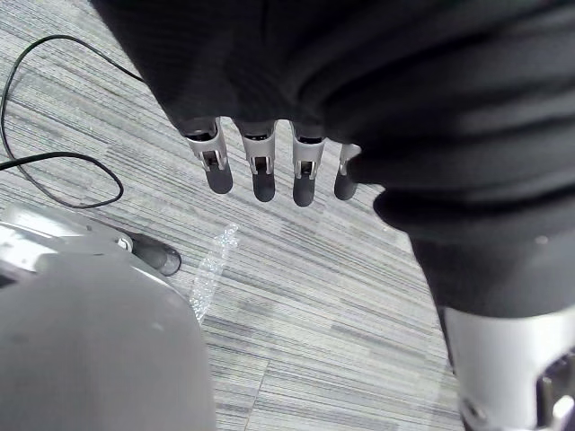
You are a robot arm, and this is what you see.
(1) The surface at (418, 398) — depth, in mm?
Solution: Depth: 782mm.
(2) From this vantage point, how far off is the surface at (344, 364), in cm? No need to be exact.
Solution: That's 69cm.
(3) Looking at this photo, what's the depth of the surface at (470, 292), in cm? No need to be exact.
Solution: Roughly 6cm.
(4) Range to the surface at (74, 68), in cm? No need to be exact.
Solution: Roughly 47cm from the viewpoint.
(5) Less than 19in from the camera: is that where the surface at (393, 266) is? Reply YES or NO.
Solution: NO.
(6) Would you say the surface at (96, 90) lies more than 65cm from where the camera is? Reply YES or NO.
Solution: NO.
